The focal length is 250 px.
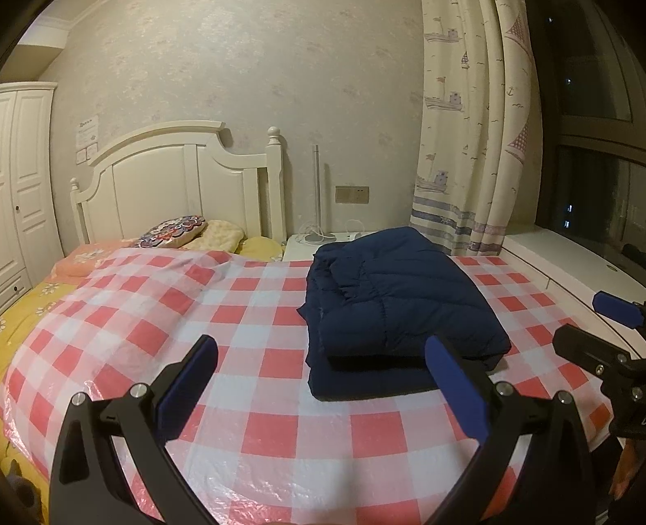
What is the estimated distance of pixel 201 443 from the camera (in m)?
0.186

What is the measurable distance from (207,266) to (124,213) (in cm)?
105.1

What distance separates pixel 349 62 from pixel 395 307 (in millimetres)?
1166

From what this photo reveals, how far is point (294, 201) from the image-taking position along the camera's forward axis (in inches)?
46.04

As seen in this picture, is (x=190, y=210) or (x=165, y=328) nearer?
(x=165, y=328)

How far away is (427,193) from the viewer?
0.903 metres

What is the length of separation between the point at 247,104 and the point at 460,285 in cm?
114.8

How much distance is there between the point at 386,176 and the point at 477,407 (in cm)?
119.2

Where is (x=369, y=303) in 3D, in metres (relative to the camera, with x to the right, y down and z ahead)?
(0.048, 0.042, 0.257)

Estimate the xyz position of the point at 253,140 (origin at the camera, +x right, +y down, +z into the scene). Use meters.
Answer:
(-0.321, -0.563, 1.045)

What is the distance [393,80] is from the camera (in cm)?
93.2

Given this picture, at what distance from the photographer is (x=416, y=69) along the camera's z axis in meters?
0.897

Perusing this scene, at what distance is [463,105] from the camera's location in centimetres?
69.9

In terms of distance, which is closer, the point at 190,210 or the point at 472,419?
the point at 472,419

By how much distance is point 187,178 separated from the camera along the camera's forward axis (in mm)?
1051

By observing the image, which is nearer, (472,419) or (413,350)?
(472,419)

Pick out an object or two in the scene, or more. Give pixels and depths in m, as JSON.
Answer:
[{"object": "checkered bedcover", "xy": [257, 365], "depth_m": 0.298}]

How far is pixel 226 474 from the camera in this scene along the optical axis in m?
0.159
